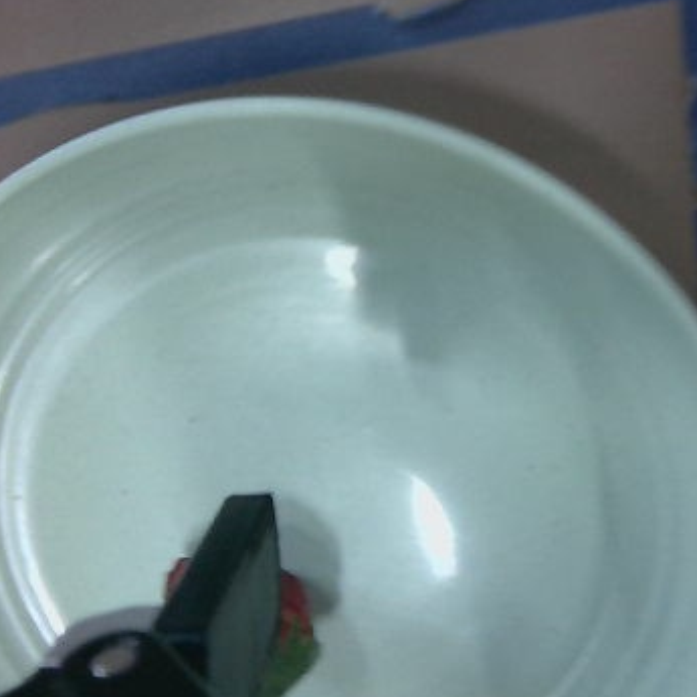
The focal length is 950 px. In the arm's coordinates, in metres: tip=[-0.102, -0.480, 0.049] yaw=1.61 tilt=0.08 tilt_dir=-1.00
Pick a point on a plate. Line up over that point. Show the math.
Plate: pixel (336, 140)
Spot straight below the gripper: (562, 424)
Gap right in the picture ≈ -0.042 m
Gap up in the picture ≈ 0.061 m
Picture right, in the arm's axes = (cos(yaw), sin(yaw)) = (cos(1.61), sin(1.61)) = (-0.039, 0.999)
Picture up, in the arm's axes = (-sin(yaw), cos(yaw)) = (-0.999, -0.039)
Move = gap right × picture right + gap up × picture up = -0.042 × (-0.039, 0.999) + 0.061 × (-0.999, -0.039) = (-0.059, -0.044) m
Target = tip + move = (-0.102, -0.480) + (-0.059, -0.044) = (-0.161, -0.524) m
Distance to move = √((-0.059)² + (-0.044)²) = 0.074 m
Lined up before the move (within 0.02 m)? 0.074 ≥ 0.02, so no
